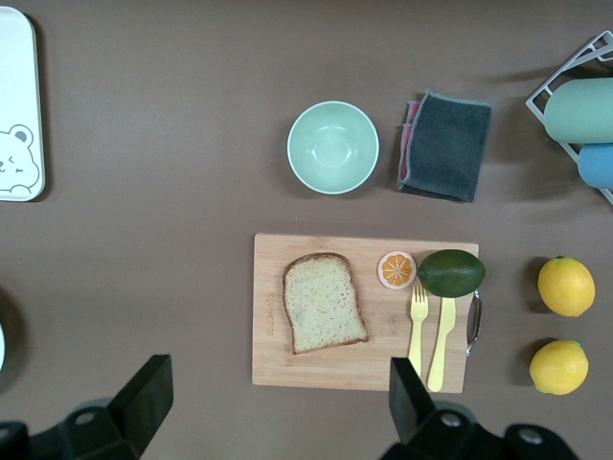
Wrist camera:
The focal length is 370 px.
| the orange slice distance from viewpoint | 54.1 centimetres |
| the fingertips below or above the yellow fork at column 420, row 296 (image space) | below |
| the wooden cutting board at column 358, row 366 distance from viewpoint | 56.8 centimetres |
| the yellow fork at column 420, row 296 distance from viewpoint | 54.4 centimetres |
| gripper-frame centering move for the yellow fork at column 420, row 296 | right by 17.8 centimetres and down by 8.0 centimetres |
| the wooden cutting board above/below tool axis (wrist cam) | down by 19.3 centimetres |
